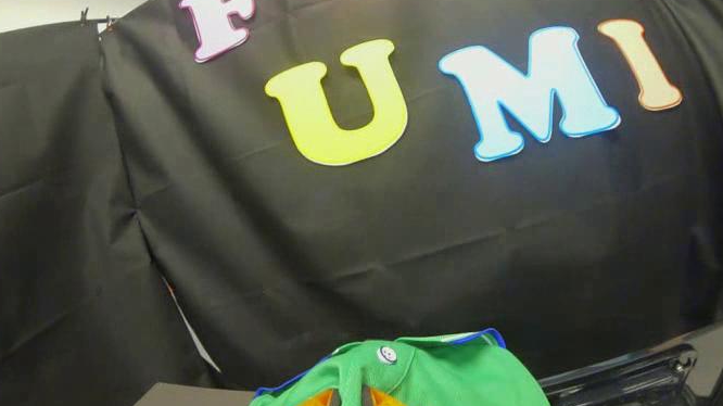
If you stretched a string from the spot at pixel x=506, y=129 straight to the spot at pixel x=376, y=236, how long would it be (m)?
0.406 m
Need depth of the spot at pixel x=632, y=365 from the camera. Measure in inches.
8.9 in
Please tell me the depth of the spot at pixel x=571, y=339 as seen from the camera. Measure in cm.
72.7 cm
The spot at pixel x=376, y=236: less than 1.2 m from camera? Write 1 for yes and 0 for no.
1
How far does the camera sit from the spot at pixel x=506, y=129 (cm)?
73.1 cm
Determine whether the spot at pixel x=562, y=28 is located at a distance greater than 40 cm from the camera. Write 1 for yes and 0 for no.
1
